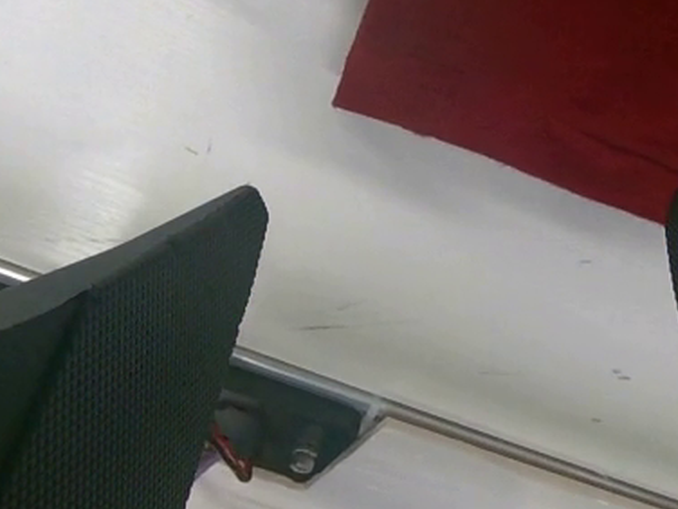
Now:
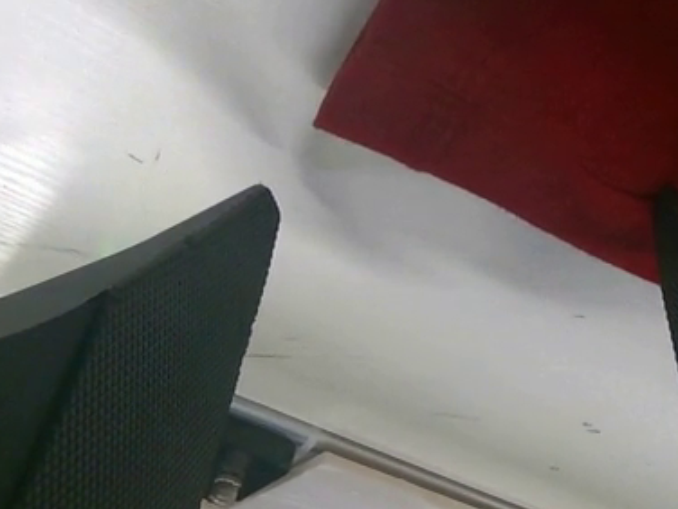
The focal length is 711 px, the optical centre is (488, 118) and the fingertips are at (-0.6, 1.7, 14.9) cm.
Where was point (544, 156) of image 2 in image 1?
[528, 109]
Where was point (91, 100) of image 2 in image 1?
[149, 103]
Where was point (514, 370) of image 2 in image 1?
[543, 321]
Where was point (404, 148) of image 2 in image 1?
[410, 116]
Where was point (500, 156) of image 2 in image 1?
[490, 114]
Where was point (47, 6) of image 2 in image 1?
[110, 26]
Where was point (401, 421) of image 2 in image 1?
[450, 382]
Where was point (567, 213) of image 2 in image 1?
[560, 161]
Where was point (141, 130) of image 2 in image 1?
[194, 124]
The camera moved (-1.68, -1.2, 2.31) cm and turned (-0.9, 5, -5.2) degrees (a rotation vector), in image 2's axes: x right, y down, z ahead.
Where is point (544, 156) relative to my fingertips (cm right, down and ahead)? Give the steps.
Same point in image 1: (528, 109)
Lens distortion: small
With the camera's turn undone = (528, 109) rotated by (0.9, -5, 5.2) degrees = (467, 99)
Parallax in x = 467 - 544 = -77 px
Pixels from centre = 467 - 488 = -21 px
Depth = (focal length · move right - pixels from centre · move ahead) / parallax = (711 · (-1.68) - (-21) · 2.31) / (-77) = (-1194.48 - (-48.51)) / (-77) = -1145.97 / (-77) = 14.9 cm
Right of the camera = (x - centre x) · depth / focal length = (544 - 488) · 14.9 / 711 = 1.2 cm
Down from the camera = (y - centre y) · depth / focal length = (156 - 118) · 14.9 / 711 = 0.8 cm
From the fingertips = (right, down, depth) - fingertips = (1.2, 0.8, 14.9) - (-0.6, 1.7, 14.9) = (1.8, -0.9, 0.0) cm
Between the fingers? maybe
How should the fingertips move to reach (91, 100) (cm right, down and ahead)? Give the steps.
Same point in image 1: (149, 103)
Lens distortion: small
With the camera's turn undone = (149, 103) rotated by (0.9, -5, 5.2) degrees = (73, 56)
Parallax in y = 56 - 100 = -44 px
Pixels from centre = 56 - 118 = -62 px
Depth = (focal length · move down - pixels from centre · move ahead) / parallax = (711 · (-1.2) - (-62) · 2.31) / (-44) = (-853.2 - (-143.22)) / (-44) = -709.98 / (-44) = 16.1 cm
Right of the camera = (x - centre x) · depth / focal length = (91 - 488) · 16.1 / 711 = -9.0 cm
Down from the camera = (y - centre y) · depth / focal length = (100 - 118) · 16.1 / 711 = -0.4 cm
From the fingertips = (right, down, depth) - fingertips = (-9.0, -0.4, 16.1) - (-0.6, 1.7, 14.9) = (-8.4, -2.1, 1.2) cm
Between the fingers? no
